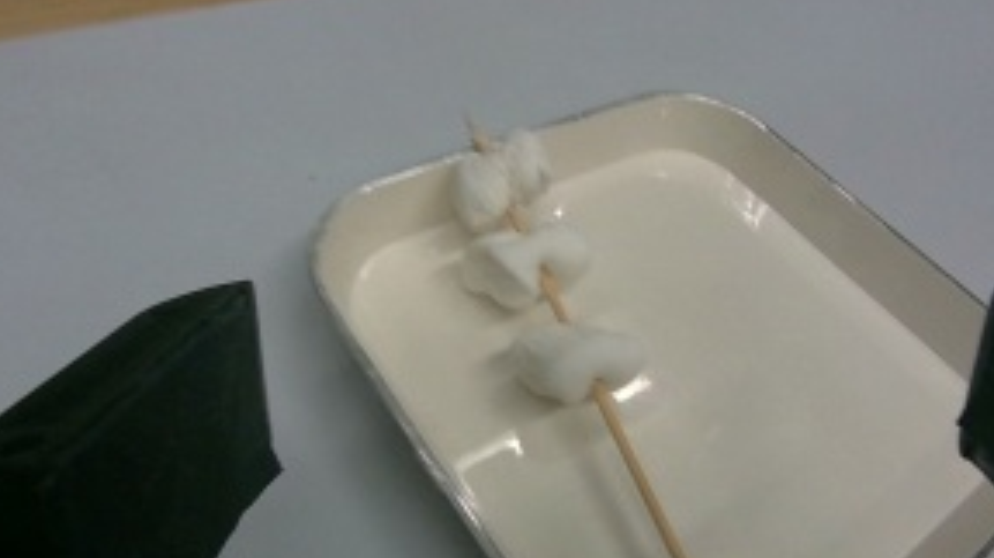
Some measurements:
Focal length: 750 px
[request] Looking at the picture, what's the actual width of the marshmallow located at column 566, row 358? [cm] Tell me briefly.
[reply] Just about 1.7 centimetres.
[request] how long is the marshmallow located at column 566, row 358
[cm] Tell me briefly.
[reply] 3.0 centimetres.
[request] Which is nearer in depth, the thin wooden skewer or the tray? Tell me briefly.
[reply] The thin wooden skewer, I think.
